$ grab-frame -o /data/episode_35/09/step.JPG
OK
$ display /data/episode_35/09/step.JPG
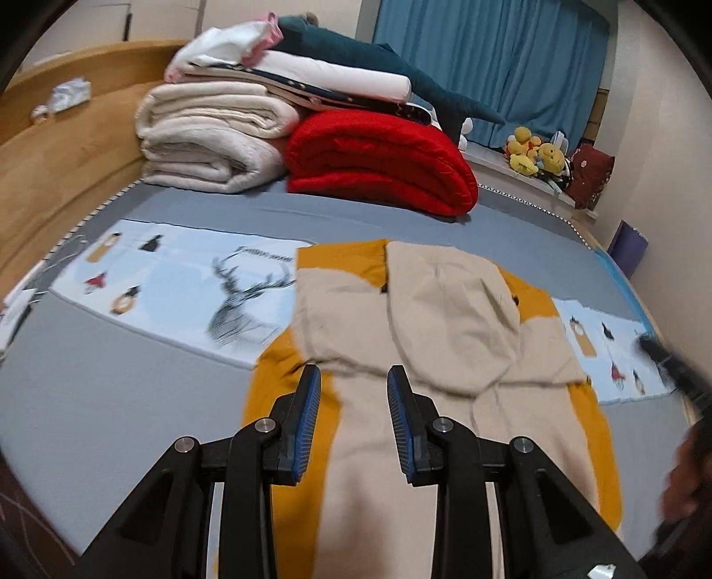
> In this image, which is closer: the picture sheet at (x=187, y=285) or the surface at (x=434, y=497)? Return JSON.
{"value": "surface at (x=434, y=497)"}
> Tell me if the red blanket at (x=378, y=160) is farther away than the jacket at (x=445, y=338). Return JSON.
{"value": true}
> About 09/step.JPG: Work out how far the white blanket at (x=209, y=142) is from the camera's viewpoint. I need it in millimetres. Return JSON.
{"value_mm": 599}
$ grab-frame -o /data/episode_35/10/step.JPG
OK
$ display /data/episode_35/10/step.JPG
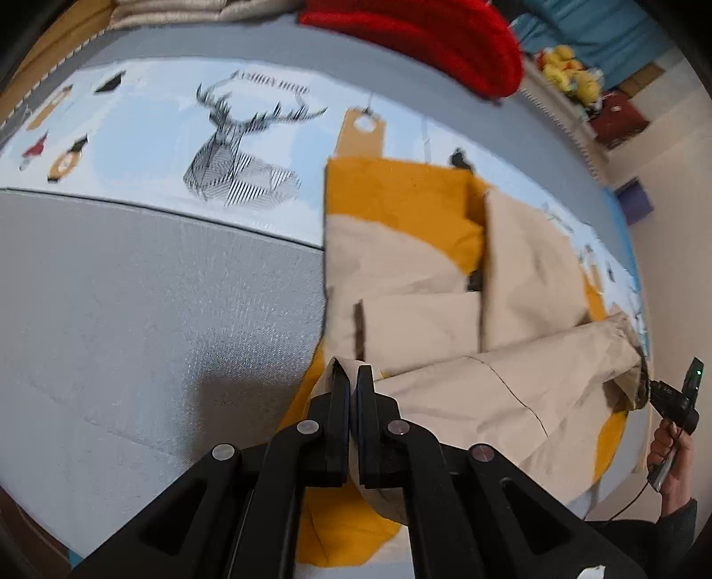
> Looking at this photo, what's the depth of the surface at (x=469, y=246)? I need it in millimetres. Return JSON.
{"value_mm": 261}
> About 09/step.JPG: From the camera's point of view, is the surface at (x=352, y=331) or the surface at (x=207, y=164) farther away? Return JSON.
{"value": "surface at (x=207, y=164)"}
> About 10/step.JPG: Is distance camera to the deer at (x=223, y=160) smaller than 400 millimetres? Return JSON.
{"value": true}
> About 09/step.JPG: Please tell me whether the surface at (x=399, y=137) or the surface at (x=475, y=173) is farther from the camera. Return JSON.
{"value": "surface at (x=475, y=173)"}
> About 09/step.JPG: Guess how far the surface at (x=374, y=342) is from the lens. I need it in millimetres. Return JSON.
{"value_mm": 386}
